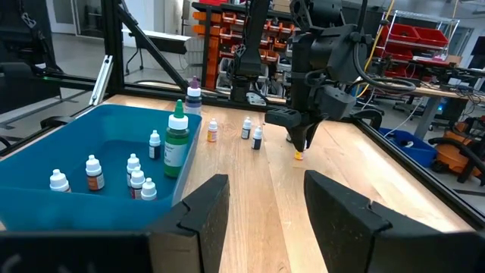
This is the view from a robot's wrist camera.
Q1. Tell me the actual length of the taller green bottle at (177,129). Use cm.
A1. 11.4

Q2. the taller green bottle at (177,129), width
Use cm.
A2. 3.1

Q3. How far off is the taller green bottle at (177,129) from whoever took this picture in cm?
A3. 34.3

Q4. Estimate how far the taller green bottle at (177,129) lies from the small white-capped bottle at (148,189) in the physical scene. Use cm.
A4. 9.7

